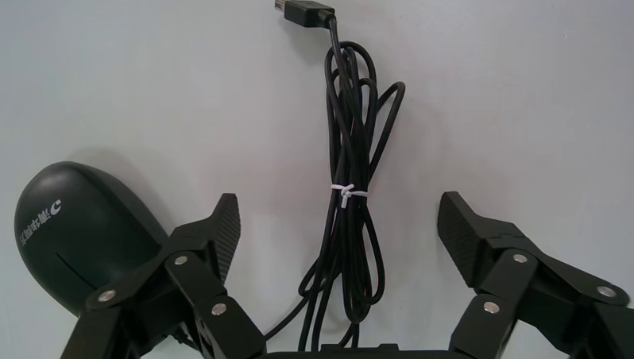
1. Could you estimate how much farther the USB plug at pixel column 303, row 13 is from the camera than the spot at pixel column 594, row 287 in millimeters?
~58 mm.
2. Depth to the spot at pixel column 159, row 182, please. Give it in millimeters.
~191 mm.
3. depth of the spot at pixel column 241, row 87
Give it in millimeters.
~179 mm.
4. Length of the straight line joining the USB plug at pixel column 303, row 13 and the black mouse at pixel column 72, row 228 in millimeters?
~156 mm.
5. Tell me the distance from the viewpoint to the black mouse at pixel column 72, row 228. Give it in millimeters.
~174 mm.
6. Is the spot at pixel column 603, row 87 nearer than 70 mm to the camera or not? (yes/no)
No.
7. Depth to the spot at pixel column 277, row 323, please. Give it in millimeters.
~179 mm.
